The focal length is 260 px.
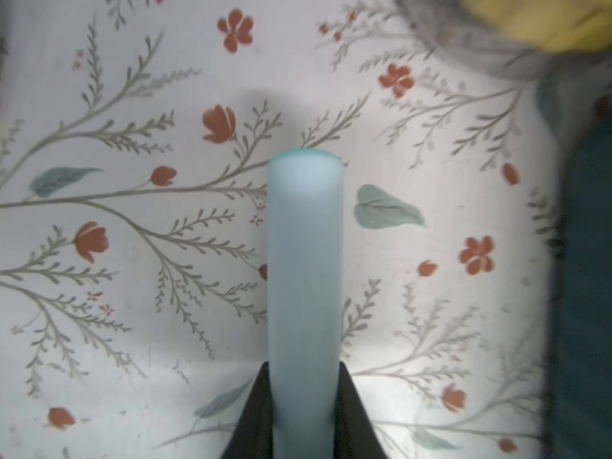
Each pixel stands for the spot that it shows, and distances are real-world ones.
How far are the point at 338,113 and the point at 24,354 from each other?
0.171 meters

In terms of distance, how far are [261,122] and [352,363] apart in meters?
0.108

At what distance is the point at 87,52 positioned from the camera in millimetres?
111

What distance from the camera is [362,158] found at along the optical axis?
0.375ft

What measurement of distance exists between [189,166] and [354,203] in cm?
7.4

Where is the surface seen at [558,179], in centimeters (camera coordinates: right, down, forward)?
(11.2, -2.1, 11.6)

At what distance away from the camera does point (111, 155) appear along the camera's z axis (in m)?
0.111

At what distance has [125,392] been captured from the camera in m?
0.112

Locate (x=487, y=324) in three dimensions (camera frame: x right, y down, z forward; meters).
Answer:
(0.080, 0.040, 0.116)

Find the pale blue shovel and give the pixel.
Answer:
[305, 258]

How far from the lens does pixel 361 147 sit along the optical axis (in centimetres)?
11.4

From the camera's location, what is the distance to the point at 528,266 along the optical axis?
4.57 inches

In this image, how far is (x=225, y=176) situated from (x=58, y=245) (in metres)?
0.079

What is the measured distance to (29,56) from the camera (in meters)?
0.110

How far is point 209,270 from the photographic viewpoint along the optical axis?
113 mm
